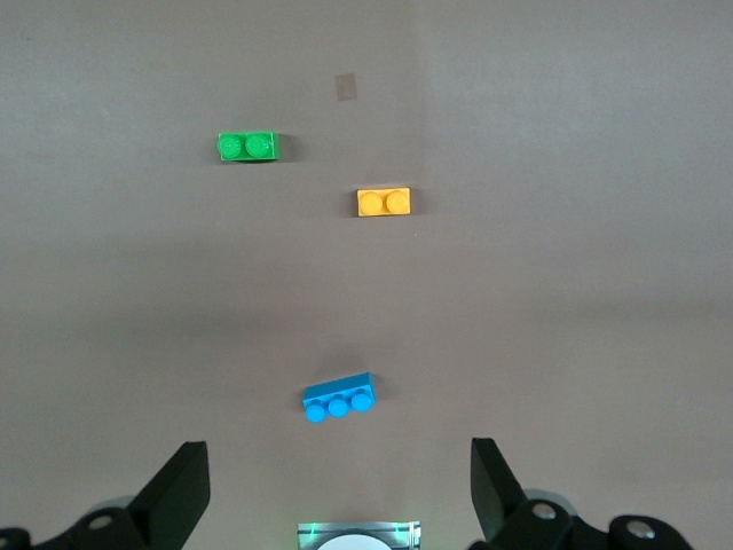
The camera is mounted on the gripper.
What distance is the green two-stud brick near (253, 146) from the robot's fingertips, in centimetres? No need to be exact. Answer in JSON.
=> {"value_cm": 42}
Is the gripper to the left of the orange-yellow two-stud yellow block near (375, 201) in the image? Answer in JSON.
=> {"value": true}
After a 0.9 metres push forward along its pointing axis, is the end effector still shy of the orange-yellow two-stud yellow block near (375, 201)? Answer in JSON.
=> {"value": false}
